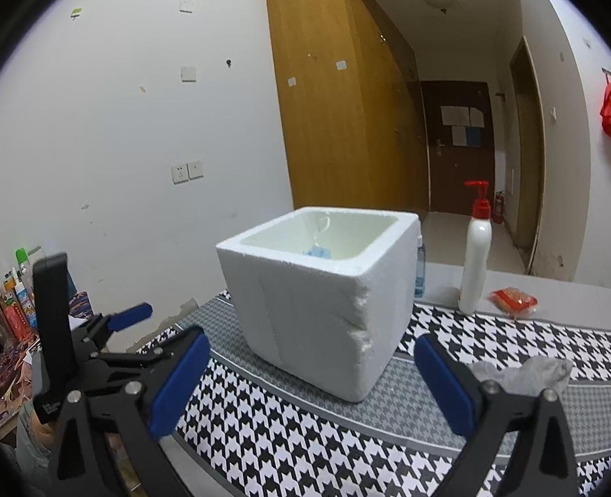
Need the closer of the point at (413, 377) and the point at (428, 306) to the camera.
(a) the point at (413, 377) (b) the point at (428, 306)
a
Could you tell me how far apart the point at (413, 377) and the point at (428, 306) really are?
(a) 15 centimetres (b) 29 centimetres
a
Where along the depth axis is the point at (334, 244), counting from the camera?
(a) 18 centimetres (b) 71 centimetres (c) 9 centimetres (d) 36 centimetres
d
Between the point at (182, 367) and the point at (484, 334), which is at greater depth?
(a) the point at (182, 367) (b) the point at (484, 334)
b
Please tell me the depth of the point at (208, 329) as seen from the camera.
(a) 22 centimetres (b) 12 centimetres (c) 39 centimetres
c
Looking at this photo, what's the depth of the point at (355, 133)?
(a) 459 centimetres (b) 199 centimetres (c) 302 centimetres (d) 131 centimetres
d
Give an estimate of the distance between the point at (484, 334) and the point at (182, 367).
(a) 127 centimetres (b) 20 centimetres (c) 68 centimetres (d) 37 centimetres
d
